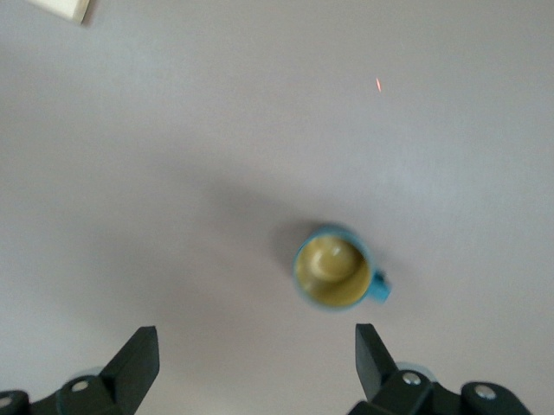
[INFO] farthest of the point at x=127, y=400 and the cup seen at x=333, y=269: the cup seen at x=333, y=269
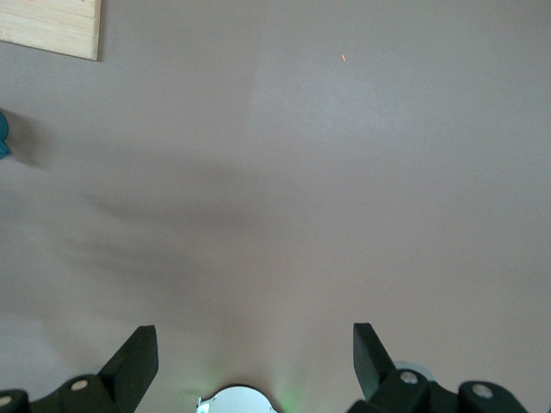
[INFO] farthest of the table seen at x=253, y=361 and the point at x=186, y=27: the table seen at x=253, y=361
